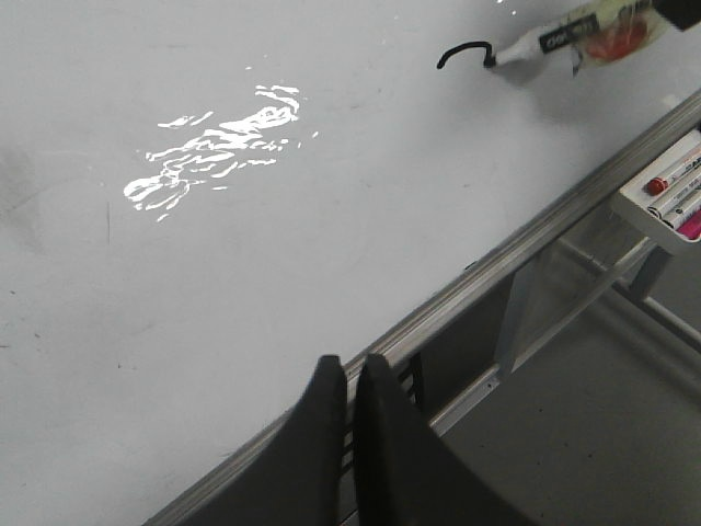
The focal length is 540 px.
Query: What's the depth of the surface at (x=26, y=338) in this frame? (in mm) No need to be exact.
Result: 220 mm.
Query: I'd like the distance from the camera to the surface at (x=374, y=168). (in mm) No need to be exact.
Result: 279 mm.
Query: Is distance camera to the surface at (x=20, y=258) smaller than 300 mm?
Result: Yes.
Query: How do the surface at (x=312, y=184) and the surface at (x=345, y=377) compare, which is closer to the camera?
Result: The surface at (x=345, y=377).
Query: Which is at a greater distance from the camera, the surface at (x=668, y=160) or the surface at (x=158, y=330)?
Result: The surface at (x=668, y=160).
